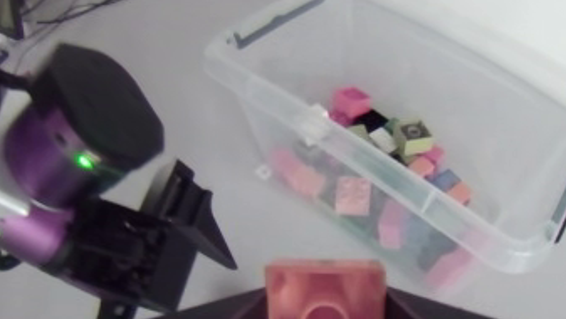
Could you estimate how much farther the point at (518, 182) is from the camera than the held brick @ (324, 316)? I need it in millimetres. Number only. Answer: 237
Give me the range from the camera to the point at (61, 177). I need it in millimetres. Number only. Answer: 163
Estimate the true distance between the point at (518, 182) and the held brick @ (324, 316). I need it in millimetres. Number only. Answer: 325
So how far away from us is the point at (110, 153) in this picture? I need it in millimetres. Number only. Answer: 157
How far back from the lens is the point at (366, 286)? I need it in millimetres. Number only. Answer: 91
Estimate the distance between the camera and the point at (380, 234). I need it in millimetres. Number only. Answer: 322
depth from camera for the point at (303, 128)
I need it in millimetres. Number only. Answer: 241
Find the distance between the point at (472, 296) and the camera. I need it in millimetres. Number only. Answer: 312
